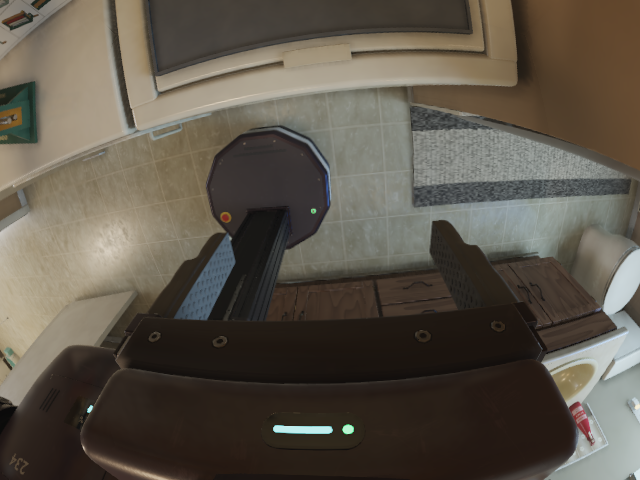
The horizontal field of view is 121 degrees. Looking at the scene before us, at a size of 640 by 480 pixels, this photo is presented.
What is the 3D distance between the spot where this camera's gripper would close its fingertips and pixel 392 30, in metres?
0.369

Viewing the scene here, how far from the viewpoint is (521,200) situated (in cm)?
140.6

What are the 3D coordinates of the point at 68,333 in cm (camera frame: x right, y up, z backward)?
(-168.9, -62.8, -147.6)

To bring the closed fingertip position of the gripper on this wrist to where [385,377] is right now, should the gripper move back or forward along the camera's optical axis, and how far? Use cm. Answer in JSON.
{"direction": "back", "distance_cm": 10.4}

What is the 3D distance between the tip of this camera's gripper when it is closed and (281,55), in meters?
0.361

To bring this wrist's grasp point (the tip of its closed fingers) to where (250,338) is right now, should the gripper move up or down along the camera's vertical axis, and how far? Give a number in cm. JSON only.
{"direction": "down", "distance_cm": 2.4}

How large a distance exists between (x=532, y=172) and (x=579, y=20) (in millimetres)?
1356

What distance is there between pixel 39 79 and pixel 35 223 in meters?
2.000

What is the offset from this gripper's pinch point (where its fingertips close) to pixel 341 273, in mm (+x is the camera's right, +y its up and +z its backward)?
(113, -183, -1494)

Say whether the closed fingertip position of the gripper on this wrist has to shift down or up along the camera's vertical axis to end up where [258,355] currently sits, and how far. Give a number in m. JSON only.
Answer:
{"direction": "down", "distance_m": 0.026}

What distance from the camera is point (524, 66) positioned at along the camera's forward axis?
387 mm

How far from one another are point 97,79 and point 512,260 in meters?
1.962

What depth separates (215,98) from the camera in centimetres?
42.1

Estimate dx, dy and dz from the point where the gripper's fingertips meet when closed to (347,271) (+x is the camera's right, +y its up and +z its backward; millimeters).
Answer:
(145, -171, -1487)

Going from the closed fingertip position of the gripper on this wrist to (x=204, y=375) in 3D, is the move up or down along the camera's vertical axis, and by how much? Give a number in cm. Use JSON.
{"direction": "down", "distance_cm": 3.1}

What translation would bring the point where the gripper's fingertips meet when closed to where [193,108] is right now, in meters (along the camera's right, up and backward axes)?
(-0.209, 0.213, -0.265)

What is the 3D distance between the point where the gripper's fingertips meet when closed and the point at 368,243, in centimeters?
142.3

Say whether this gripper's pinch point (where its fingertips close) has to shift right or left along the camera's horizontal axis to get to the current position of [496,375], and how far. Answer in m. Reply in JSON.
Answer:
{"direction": "right", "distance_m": 0.032}

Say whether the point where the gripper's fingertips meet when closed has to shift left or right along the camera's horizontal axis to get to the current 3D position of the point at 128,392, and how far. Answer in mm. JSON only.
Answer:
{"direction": "left", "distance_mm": 50}

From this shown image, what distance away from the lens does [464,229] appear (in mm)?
1504
